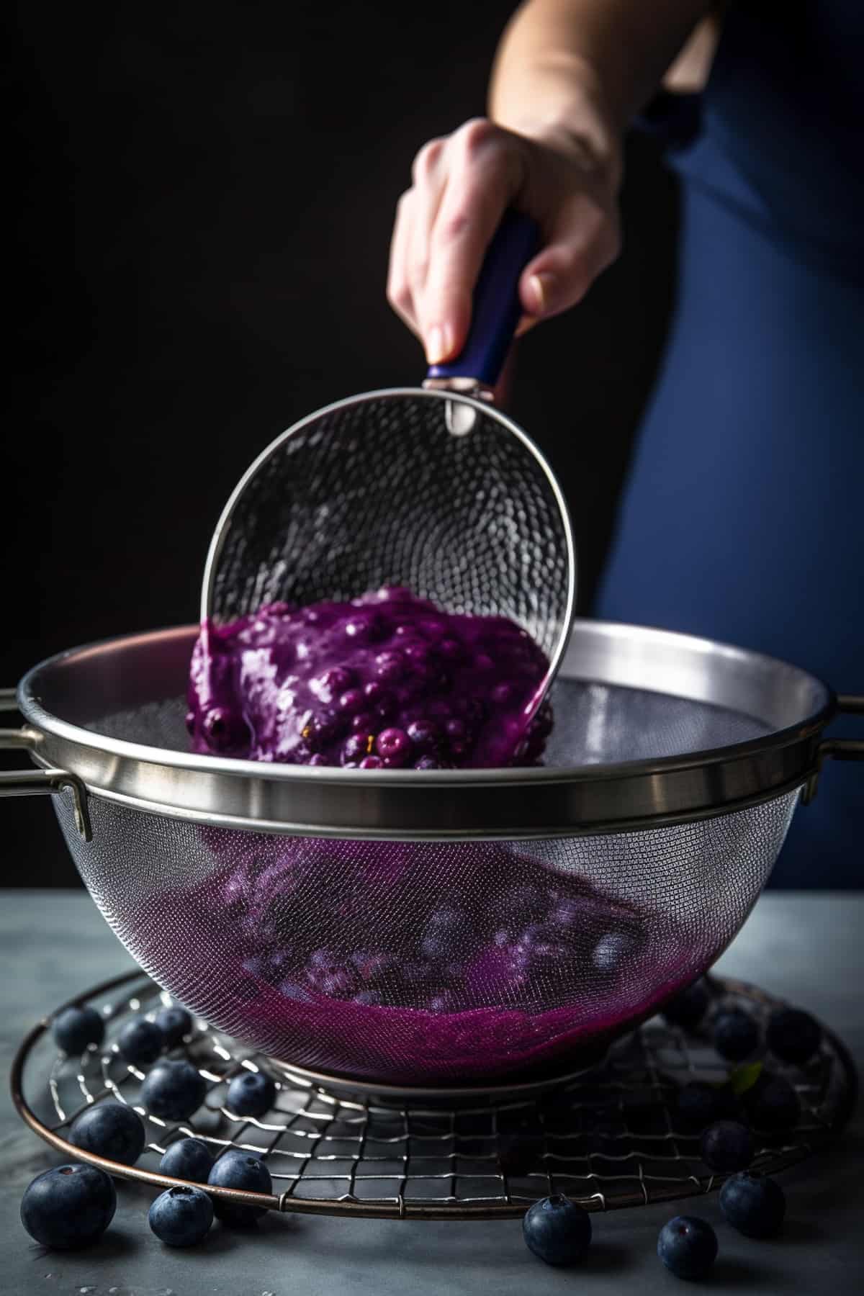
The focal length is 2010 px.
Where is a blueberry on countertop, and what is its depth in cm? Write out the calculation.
Position in the image: (69, 1205)
Opposite edges: (24, 1225), (113, 1186)
Size in the image = √((113 - 24)² + (1225 - 1186)²) = 97 px
Actual size ≈ 2.3 cm
Distance = focal length × actual size / size in the image = 2010 × 2.3 / 97 = 47.7 cm
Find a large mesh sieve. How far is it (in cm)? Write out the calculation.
Position in the image: (423, 933)
Opposite edges: (117, 933), (734, 933)
Size in the image = 734 - 117 = 617 px
Actual size ≈ 15.2 cm
Distance = focal length × actual size / size in the image = 2010 × 15.2 / 617 = 49.5 cm
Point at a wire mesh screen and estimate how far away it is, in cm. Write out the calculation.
Position in the image: (468, 1143)
Opposite edges: (47, 1124), (837, 1124)
Size in the image = 837 - 47 = 790 px
Actual size ≈ 20.5 cm
Distance = focal length × actual size / size in the image = 2010 × 20.5 / 790 = 52.2 cm
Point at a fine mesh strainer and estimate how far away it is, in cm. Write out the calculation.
Position in the image: (411, 492)
Opposite edges: (201, 613), (523, 434)
Size in the image = √((523 - 201)² + (613 - 434)²) = 368 px
Actual size ≈ 12.6 cm
Distance = focal length × actual size / size in the image = 2010 × 12.6 / 368 = 68.8 cm
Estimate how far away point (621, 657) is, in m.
0.653
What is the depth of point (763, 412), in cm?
79.9
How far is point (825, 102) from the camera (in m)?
0.753
